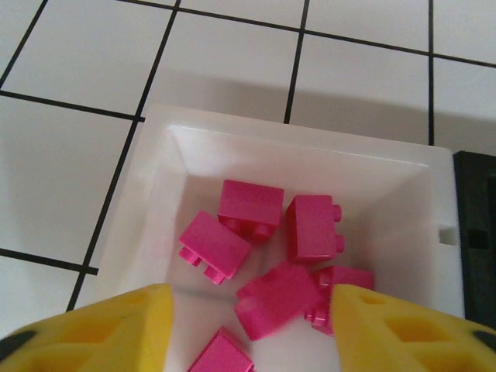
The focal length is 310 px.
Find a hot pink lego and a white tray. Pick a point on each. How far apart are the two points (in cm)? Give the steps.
Hot pink lego: pixel (312, 215), depth ≈ 15.4 cm
White tray: pixel (393, 187), depth ≈ 13.2 cm
Gap in the image plane ≈ 3.3 cm
Depth gap = 15.4 − 13.2 = 2.2 cm
Straight-line distance = √(gap in the image plane² + depth gap²) = √(3.3² + 2.2²) = 4.0 cm
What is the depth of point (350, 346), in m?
0.080
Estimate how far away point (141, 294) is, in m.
0.084
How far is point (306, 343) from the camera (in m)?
0.164
